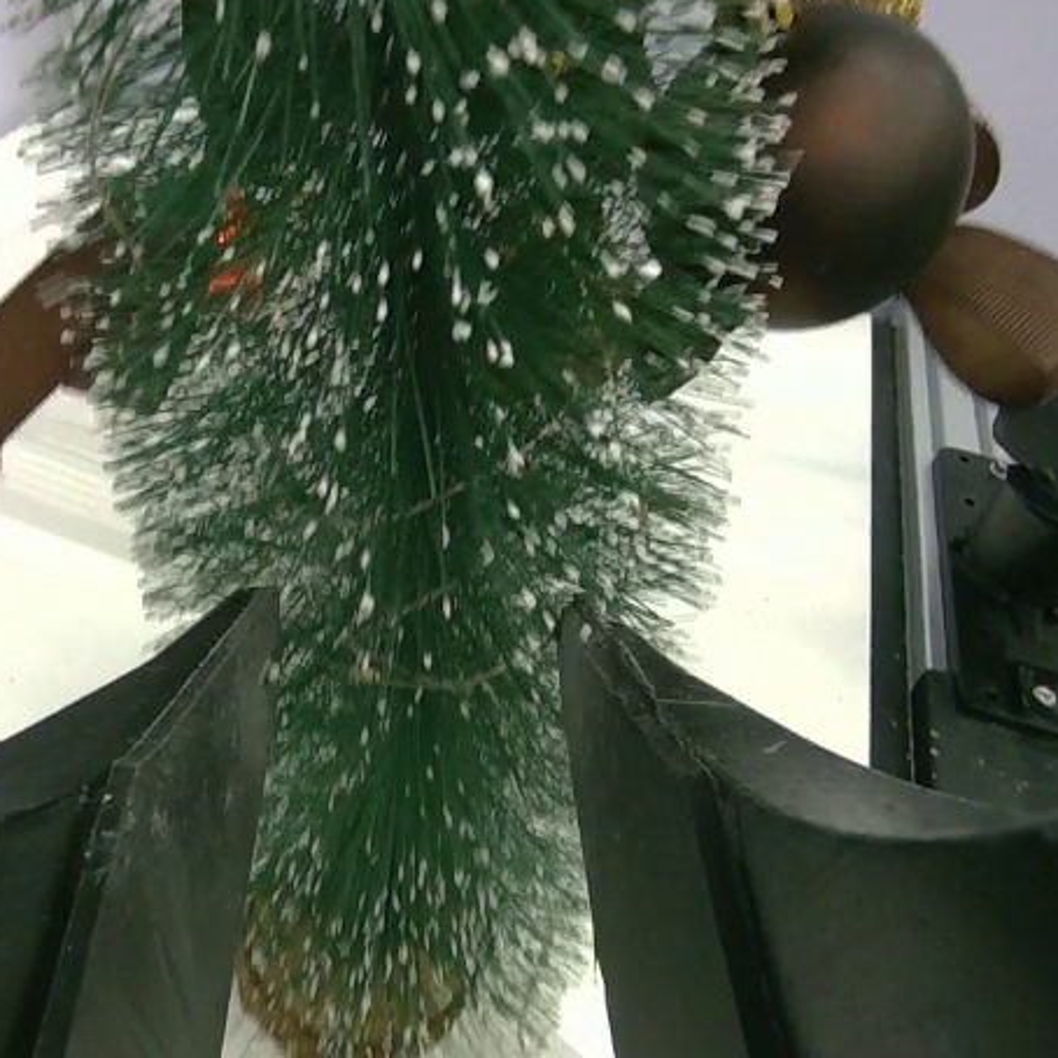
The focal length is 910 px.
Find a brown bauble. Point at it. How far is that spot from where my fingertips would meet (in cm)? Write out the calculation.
Where the fingertips would meet: at (413, 617), depth ≈ 14.9 cm
Brown bauble: at (879, 147), depth ≈ 12.4 cm
Ahead = object depth − fingertip depth = 12.4 − 14.9 = -2.5 cm
Right of the fingertips ≈ 6.4 cm
Down from the fingertips ≈ -6.7 cm
Total distance = √(ahead² + right² + down²) = √((-2.5)² + 6.4² + (-6.7)²) = 9.6 cm
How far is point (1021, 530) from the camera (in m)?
0.450
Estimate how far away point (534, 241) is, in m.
0.120
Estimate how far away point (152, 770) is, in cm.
7.9
